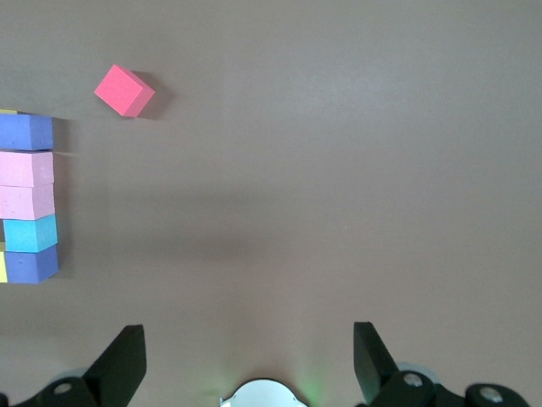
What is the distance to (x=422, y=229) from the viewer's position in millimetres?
679

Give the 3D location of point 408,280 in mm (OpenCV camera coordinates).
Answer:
(274, 152, 701)

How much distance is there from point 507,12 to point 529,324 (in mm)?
596

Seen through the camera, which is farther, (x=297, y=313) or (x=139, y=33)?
(x=297, y=313)

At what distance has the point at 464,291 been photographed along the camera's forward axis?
70.2 cm

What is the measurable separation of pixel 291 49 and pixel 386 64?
171 millimetres

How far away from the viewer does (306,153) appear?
2.155 feet

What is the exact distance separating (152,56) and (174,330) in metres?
0.54

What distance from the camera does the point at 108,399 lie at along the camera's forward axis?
119 mm

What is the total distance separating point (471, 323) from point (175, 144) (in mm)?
688

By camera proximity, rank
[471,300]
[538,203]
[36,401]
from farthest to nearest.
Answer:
[471,300], [538,203], [36,401]

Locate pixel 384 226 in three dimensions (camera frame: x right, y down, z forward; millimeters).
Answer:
(218, 45, 680)

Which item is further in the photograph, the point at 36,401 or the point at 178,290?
the point at 178,290

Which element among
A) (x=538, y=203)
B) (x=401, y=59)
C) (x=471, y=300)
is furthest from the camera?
(x=471, y=300)

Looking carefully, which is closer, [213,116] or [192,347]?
[213,116]

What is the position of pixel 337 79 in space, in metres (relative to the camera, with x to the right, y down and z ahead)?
(0.119, -0.222, 0.629)

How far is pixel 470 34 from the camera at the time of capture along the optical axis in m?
0.61

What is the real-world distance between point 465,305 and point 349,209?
0.31 m

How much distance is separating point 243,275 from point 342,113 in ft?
1.20

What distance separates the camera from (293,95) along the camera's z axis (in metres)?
0.64

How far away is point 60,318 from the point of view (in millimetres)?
738

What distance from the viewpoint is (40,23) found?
622mm

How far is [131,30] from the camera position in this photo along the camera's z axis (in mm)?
621
